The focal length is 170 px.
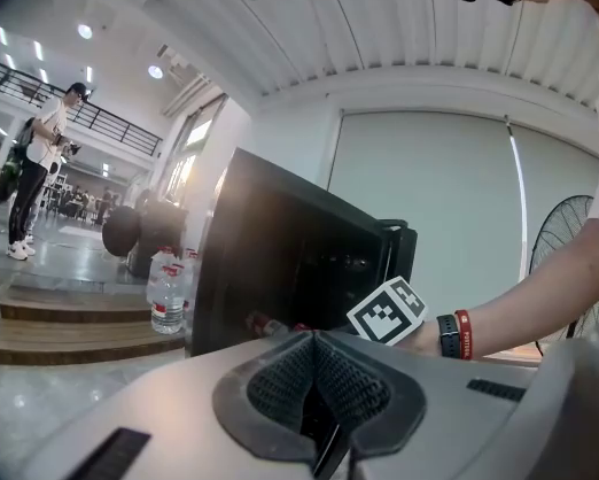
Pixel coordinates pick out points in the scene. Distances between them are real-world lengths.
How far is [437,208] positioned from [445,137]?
2.606 feet

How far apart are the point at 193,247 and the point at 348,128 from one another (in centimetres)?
263.3

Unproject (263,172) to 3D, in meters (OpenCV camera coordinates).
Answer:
(-0.051, -0.093, 0.234)

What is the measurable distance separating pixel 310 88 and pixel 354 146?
3.201 feet

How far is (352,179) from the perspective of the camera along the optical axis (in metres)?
1.629

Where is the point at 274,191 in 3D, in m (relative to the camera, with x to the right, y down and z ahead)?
(-0.036, -0.071, 0.247)

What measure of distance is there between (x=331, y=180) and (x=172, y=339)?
202.0cm

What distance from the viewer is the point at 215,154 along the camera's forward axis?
8.626ft

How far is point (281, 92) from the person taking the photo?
1997 mm

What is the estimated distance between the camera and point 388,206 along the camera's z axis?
56.07 inches

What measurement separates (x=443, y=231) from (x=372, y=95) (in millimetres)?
1626

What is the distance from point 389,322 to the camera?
17.3 centimetres

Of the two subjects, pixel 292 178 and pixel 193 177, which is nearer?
pixel 292 178

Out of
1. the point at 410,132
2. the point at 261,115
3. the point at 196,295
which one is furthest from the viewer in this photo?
the point at 261,115

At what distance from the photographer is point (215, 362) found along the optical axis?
2.65 inches

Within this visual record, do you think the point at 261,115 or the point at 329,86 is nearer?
the point at 329,86

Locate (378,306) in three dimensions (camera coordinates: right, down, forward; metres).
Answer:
(0.093, 0.079, 0.186)

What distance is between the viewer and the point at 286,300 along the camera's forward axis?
0.625m

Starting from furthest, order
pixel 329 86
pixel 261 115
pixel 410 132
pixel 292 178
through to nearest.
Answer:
pixel 261 115
pixel 329 86
pixel 410 132
pixel 292 178

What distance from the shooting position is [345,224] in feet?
1.118

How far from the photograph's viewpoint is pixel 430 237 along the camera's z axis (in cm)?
120.8

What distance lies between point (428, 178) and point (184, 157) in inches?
220.11
